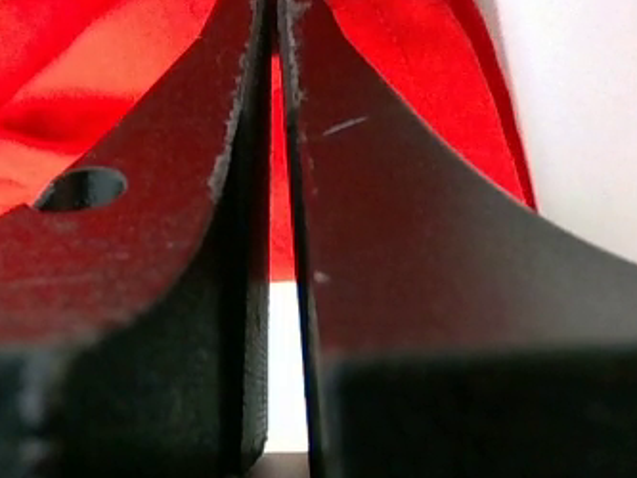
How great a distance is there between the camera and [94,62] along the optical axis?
0.20 m

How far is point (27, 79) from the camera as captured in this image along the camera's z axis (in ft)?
0.72

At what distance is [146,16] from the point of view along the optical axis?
197mm

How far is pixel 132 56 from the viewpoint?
7.86 inches
